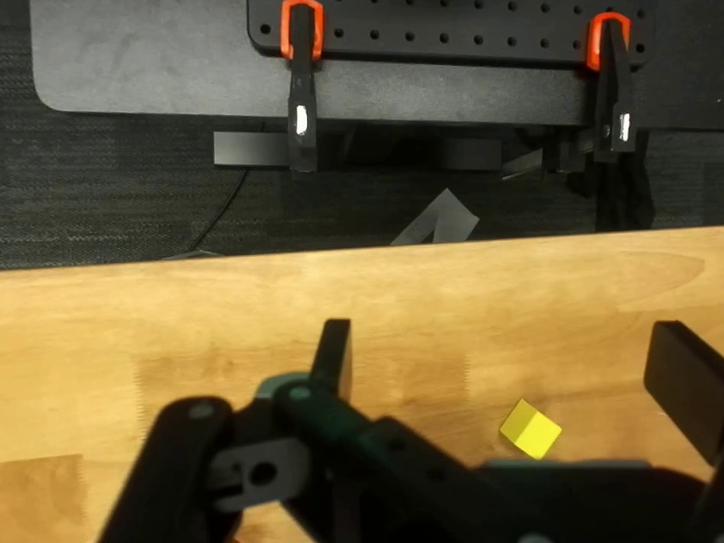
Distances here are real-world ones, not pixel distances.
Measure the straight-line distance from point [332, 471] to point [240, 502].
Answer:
2.8 cm.
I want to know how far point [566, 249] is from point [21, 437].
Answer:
46.9 cm.
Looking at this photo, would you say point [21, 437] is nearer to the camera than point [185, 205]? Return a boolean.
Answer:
True
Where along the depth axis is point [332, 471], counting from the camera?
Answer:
9.7 cm.
